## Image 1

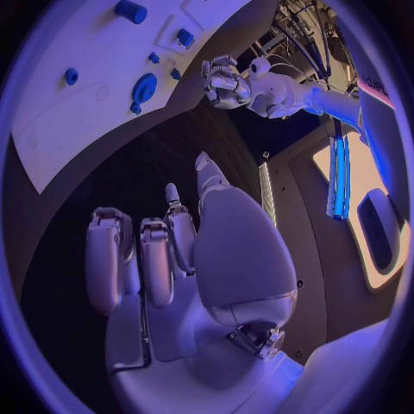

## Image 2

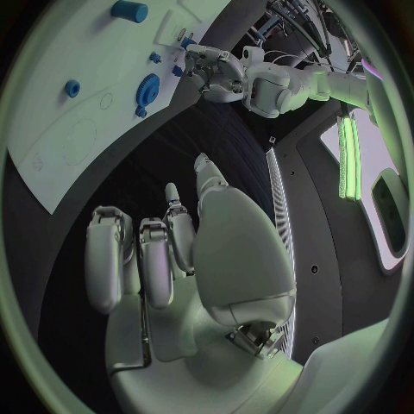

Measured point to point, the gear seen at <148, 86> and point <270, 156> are 2.74 m apart.
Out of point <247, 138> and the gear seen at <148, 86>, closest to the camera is the gear seen at <148, 86>.
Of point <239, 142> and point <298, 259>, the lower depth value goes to point <298, 259>.
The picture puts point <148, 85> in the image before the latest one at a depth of 0.17 m.
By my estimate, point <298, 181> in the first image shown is 1.59 m from the camera.
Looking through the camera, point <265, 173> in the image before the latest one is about 2.30 m away.
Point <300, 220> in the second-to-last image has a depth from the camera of 1.27 m.
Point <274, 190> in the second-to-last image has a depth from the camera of 1.90 m.
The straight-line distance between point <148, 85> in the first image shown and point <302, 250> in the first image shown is 1.70 m.
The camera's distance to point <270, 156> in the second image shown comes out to 2.27 m.
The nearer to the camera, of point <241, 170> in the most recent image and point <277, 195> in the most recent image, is point <241, 170> in the most recent image.
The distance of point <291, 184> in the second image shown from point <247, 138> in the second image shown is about 1.05 m.
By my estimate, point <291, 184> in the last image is 1.56 m from the camera.
